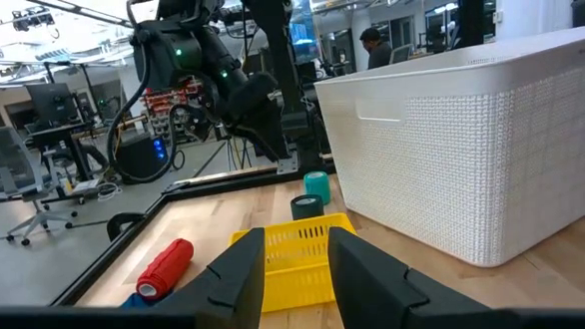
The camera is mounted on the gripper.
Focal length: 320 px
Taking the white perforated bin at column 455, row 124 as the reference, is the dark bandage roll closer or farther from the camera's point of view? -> farther
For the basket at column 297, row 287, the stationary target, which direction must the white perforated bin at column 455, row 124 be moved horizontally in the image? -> left
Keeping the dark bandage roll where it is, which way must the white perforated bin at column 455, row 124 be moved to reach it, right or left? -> left
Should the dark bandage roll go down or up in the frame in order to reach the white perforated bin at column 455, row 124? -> up
